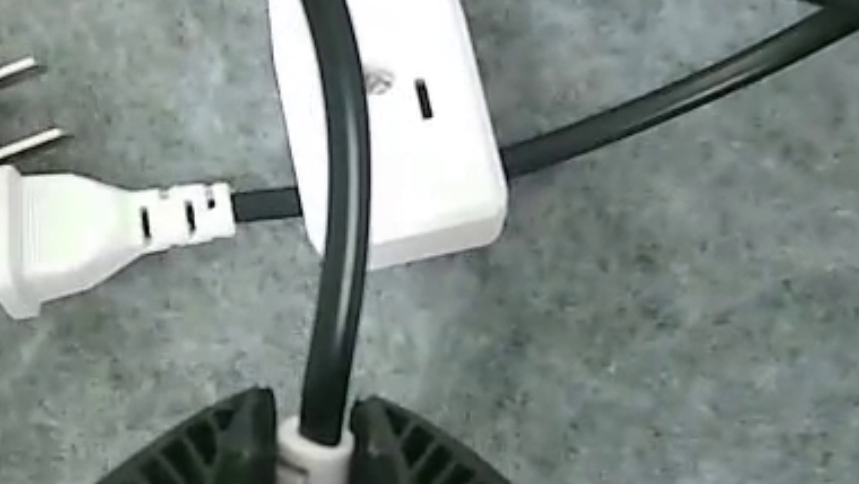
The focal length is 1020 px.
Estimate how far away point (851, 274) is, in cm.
17.0
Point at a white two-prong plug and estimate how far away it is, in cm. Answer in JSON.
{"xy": [64, 234], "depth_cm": 16.4}
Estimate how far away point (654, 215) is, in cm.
17.2
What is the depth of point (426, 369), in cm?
17.3
